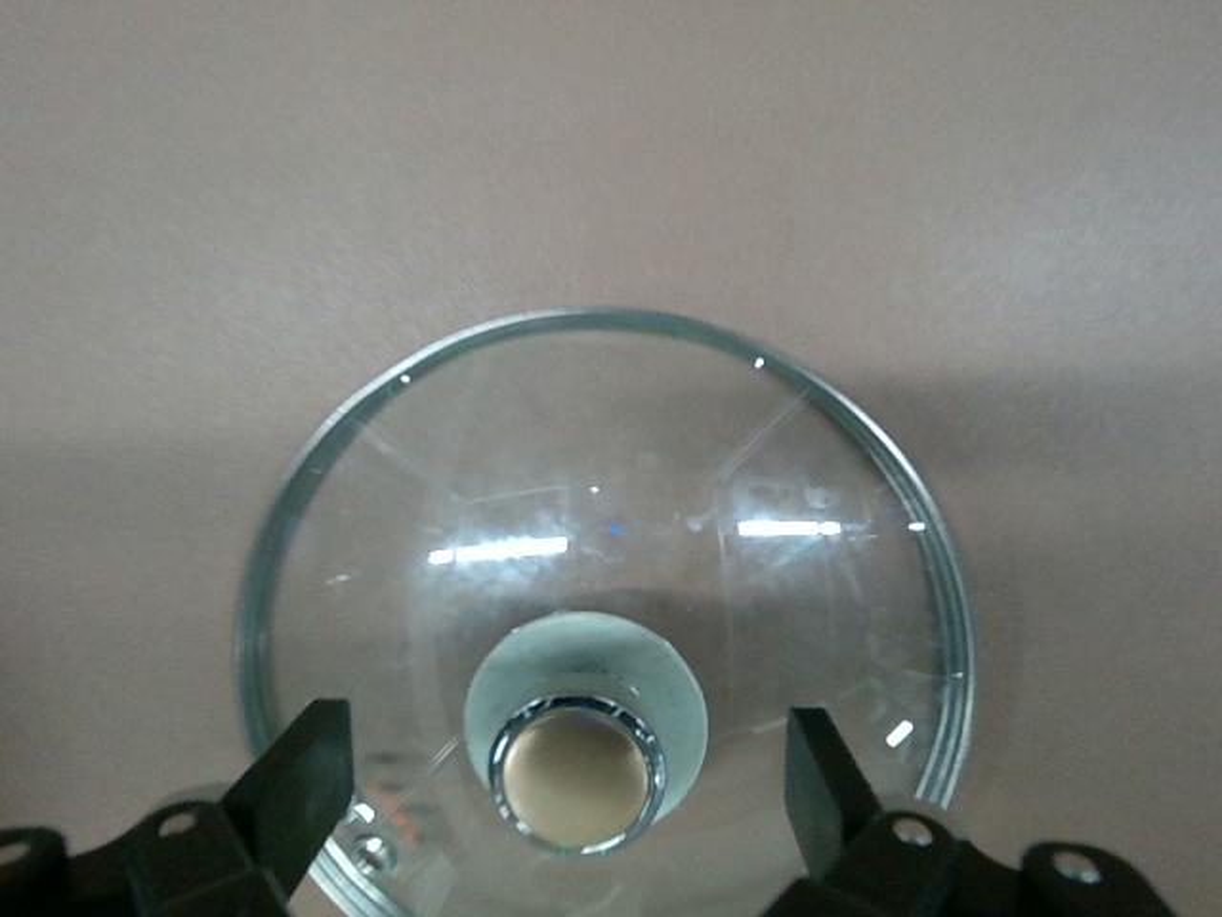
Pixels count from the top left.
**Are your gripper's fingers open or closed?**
Your gripper's fingers are open, with a gap between them.

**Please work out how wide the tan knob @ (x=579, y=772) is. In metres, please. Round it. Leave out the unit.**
0.04

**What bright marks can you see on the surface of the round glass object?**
White reflections of lights

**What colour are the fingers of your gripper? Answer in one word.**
Black

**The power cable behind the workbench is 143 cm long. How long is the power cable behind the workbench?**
The power cable behind the workbench is 143 cm long.

